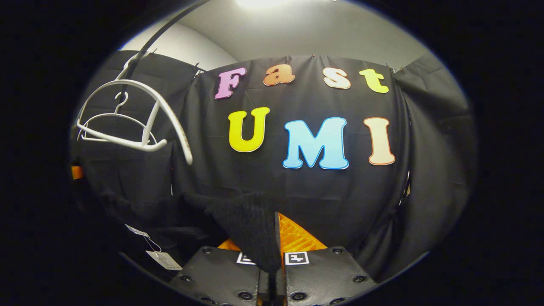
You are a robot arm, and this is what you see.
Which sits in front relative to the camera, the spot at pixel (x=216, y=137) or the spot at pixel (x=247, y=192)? spot at pixel (x=247, y=192)
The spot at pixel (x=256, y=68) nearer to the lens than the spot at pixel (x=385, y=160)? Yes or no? no
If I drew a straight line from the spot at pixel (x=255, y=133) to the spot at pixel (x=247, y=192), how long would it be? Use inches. 15.3
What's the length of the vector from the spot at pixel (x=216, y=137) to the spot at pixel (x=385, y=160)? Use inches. 39.7
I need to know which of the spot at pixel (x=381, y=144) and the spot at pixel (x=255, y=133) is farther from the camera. spot at pixel (x=255, y=133)
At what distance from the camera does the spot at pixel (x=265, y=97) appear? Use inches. 30.9
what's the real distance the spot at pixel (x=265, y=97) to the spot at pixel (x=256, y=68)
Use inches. 14.2
